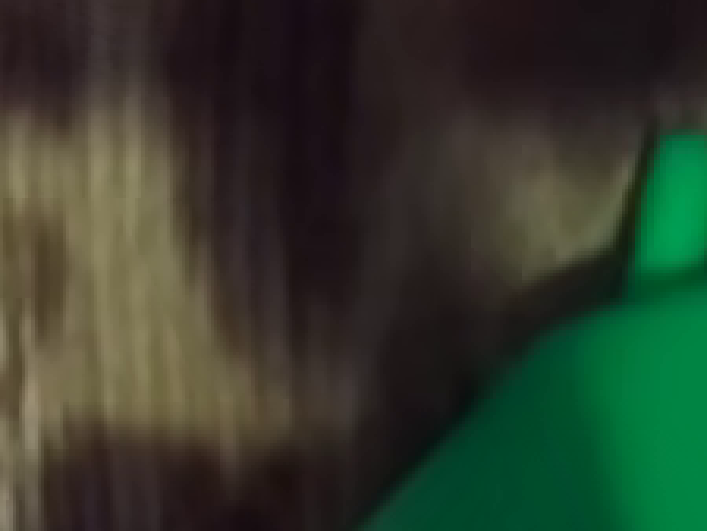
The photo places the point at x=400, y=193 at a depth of 13.7 centimeters.
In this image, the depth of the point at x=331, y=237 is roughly 14.0 centimeters.
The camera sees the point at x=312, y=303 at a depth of 14.3 centimeters.
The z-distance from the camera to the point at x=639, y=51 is 12.5 centimeters.
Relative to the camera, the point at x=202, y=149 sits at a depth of 14.2 centimeters.
